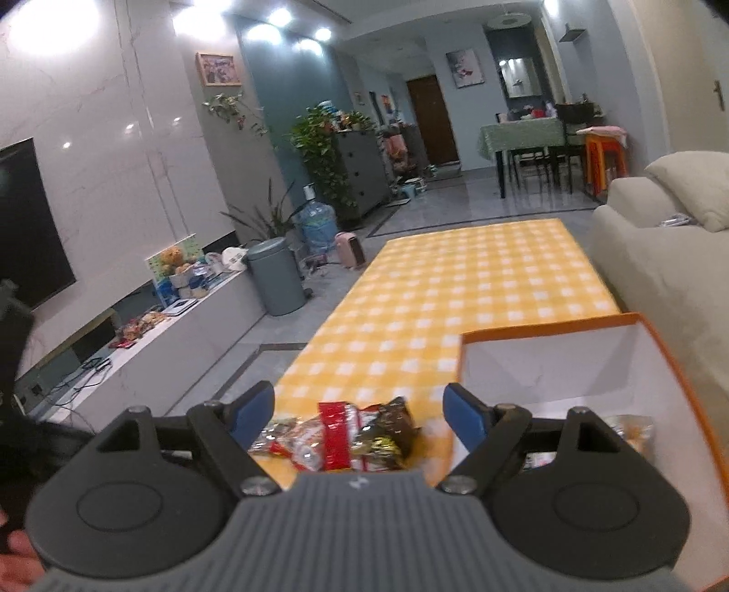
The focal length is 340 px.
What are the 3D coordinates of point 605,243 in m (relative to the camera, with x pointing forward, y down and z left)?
(0.875, -0.193, -0.780)

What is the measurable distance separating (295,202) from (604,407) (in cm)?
268.5

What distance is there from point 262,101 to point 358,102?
7.148 ft

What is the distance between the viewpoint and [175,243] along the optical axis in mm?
1664

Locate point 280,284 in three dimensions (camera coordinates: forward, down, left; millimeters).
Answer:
(1806, -106, 437)

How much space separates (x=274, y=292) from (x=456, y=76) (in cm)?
424.6

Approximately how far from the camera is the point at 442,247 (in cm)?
94.0

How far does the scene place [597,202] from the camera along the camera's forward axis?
2.224m

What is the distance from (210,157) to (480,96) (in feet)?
12.817

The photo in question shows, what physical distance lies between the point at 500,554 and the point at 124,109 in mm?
2121

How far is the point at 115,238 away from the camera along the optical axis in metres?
1.328

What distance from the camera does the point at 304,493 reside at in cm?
5.2

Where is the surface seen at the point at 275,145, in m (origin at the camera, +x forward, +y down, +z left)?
(2.508, -1.297, 0.701)

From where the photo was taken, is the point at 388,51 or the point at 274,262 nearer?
the point at 274,262

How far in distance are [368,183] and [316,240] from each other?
1.154 metres

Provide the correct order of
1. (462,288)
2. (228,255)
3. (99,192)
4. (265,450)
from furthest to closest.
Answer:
(228,255), (99,192), (462,288), (265,450)

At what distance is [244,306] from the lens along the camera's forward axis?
1787mm

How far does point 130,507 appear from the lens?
0.135 feet

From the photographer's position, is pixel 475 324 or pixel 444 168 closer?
pixel 475 324

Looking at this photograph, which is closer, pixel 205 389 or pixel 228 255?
pixel 205 389

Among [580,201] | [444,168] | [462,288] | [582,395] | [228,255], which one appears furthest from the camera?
[444,168]

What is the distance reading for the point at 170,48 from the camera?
1.488m

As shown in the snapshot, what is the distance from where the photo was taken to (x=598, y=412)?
12.08 inches
